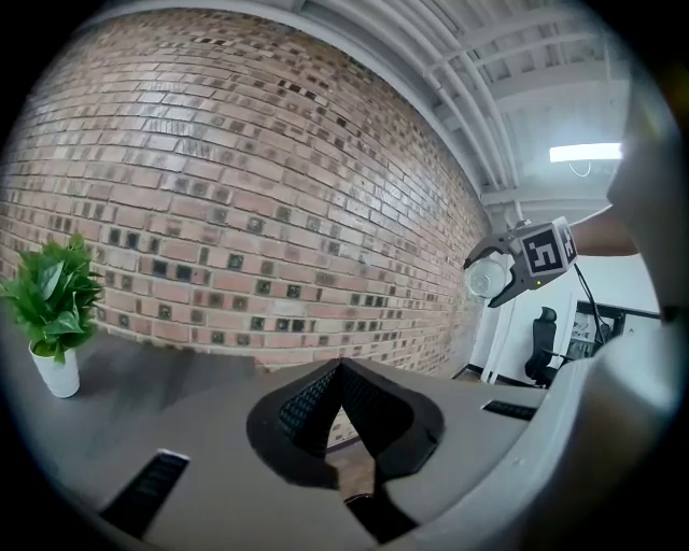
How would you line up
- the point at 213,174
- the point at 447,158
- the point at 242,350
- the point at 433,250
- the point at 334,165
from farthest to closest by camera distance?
the point at 447,158 > the point at 433,250 > the point at 334,165 > the point at 242,350 > the point at 213,174

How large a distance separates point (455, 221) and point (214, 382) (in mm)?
1676

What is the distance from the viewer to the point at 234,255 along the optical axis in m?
0.416

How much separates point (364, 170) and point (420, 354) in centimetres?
119.4

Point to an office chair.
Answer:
[543,348]

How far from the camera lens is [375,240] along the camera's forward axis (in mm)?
692

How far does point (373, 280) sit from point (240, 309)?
52.1 centimetres

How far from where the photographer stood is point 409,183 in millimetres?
794

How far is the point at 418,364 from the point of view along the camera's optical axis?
3.413 ft

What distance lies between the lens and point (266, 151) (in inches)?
16.49

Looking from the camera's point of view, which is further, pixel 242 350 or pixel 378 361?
pixel 378 361

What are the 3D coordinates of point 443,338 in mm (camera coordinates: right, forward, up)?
(855, 1225, -555)

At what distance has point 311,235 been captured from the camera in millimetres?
538

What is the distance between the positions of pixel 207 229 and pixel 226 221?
60 mm

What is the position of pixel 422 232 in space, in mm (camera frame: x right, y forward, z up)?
(462, 887, 244)

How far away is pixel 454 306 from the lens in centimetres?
128.8

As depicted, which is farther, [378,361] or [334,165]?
[378,361]

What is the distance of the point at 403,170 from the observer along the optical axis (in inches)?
29.85
